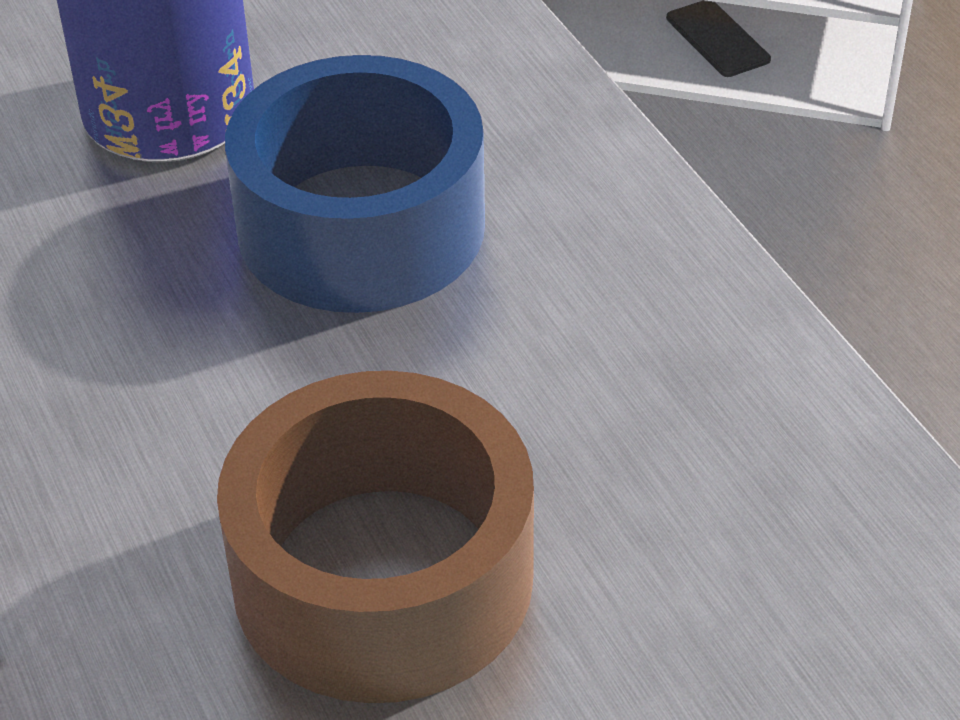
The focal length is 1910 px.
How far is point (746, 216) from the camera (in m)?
2.146
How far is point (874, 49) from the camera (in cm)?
234.0
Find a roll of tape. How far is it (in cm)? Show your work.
Pixel: (357, 233)
Edge pixels: (230, 186), (483, 181)
Span in the image = √((483 - 230)² + (186 - 181)²) = 253 px
Physical span ≈ 9.6 cm
Depth = focal length · physical span / span in the image = 1910 · 9.6 / 253 = 72.5 cm
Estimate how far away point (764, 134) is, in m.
2.247
